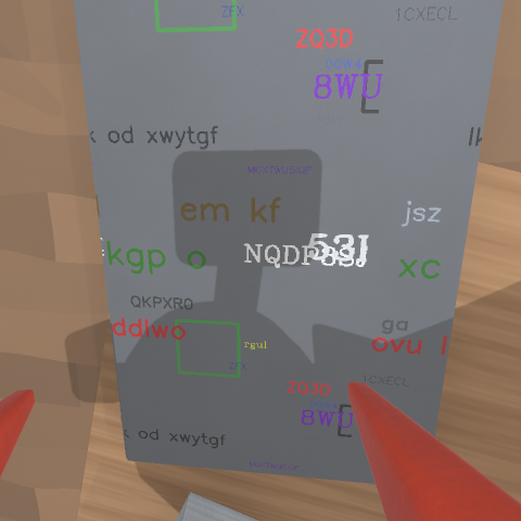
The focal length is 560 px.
<question>How big is the sideways gap from the hand to the book at (281, 216), and which way?</question>
<answer>right 2.7 cm</answer>
<question>How big is the sideways gap from the hand to the spot at pixel (159, 216), and which way?</question>
<answer>left 1.6 cm</answer>
<question>How big is the sideways gap from the hand to the spot at pixel (382, 167), and which way?</question>
<answer>right 5.8 cm</answer>
<question>How far past the fingertips, in the pointing direction, is the book at (281, 216)?</question>
<answer>7.4 cm</answer>
<question>Along the gripper's axis, how far is the spot at pixel (382, 167) ahead of the jaws?</question>
<answer>6.7 cm</answer>
